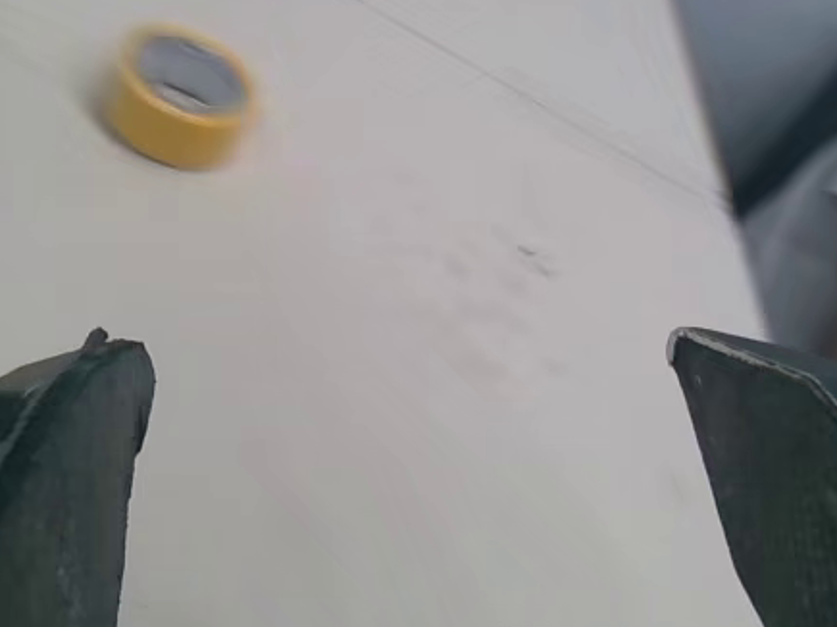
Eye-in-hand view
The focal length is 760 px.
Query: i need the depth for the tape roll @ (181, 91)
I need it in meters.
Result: 0.225 meters
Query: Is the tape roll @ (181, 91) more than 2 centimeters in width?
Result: yep
